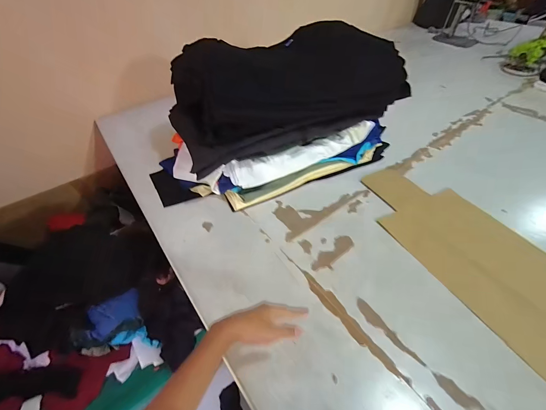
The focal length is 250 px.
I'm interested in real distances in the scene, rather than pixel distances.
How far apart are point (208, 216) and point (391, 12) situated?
7.400 feet

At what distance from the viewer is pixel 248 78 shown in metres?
0.577

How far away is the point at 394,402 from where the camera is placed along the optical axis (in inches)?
15.74

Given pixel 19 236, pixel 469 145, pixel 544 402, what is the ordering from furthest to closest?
pixel 19 236, pixel 469 145, pixel 544 402

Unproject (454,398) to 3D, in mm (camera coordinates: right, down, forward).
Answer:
(290, 308, 403)

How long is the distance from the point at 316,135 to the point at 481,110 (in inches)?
33.41

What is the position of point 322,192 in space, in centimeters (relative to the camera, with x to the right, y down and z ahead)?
(14.8, -3.7, 75.8)

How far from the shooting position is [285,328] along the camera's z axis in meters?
0.359

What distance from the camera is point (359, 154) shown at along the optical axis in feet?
2.610

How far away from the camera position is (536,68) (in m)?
1.380

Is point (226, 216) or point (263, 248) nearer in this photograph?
point (263, 248)

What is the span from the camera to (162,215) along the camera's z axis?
0.671 metres

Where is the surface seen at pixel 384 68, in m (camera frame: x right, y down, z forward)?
(0.321, -0.390, 0.725)

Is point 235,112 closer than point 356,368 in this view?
No

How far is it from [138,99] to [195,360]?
3.963 feet

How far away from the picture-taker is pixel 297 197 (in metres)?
0.734

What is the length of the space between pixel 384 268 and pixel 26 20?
6.343 ft

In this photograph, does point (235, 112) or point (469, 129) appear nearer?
point (235, 112)

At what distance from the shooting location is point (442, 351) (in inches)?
17.27

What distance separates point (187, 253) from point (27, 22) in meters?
1.580

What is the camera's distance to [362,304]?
511 mm

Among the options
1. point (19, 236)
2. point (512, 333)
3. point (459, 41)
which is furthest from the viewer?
point (459, 41)

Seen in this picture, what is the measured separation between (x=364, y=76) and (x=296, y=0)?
0.783m
